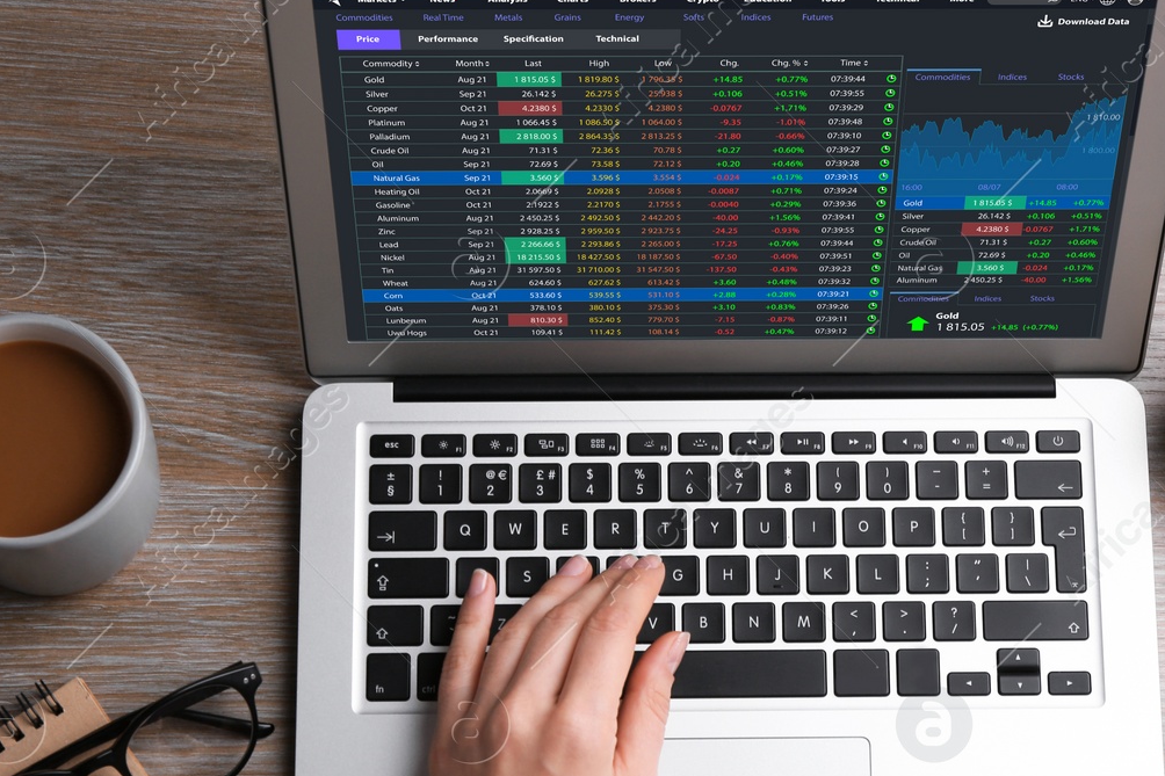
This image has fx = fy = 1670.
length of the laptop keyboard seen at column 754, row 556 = 10.7in
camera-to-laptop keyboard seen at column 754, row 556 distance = 24.6in
